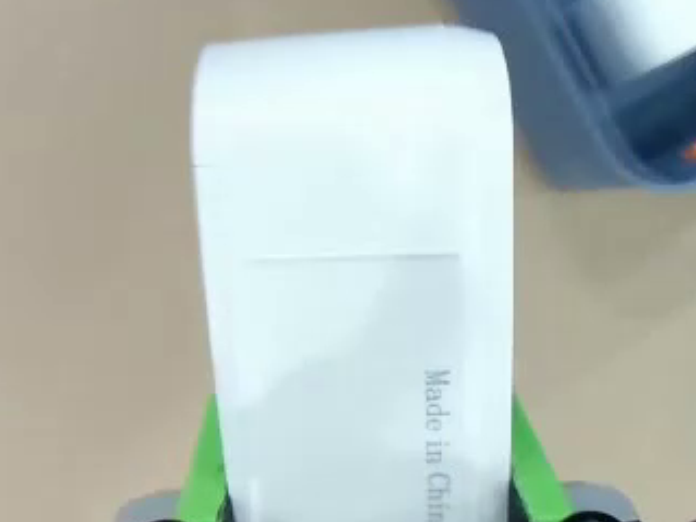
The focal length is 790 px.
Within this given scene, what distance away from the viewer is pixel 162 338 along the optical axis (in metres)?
0.37

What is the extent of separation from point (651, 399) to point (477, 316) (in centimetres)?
35.0

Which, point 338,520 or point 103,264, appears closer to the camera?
point 338,520

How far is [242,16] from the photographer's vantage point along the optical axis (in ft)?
1.23

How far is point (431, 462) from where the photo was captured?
0.12 meters

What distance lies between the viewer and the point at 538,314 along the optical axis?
40.6 centimetres

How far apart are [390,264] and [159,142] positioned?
11.15 inches

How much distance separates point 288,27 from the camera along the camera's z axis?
380 millimetres

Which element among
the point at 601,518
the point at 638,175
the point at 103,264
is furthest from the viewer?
the point at 103,264

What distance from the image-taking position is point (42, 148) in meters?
0.36

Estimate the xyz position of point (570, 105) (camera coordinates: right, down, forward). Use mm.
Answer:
(94, -65, 318)

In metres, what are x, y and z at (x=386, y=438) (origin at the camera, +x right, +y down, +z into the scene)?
(0.006, 0.026, 0.115)

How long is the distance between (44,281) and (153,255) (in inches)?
2.17

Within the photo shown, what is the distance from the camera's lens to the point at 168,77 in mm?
370

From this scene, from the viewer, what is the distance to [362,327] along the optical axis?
4.41 inches

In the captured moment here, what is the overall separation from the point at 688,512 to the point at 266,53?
1.376 feet

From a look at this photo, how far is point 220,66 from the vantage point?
11.1 centimetres

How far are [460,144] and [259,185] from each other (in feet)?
0.09

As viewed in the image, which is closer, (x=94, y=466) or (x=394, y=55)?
(x=394, y=55)

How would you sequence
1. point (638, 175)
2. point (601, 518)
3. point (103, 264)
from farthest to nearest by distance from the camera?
point (103, 264)
point (638, 175)
point (601, 518)

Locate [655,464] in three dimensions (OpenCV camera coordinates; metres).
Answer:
(0.176, 0.118, 0.420)

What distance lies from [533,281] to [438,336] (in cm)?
30.5
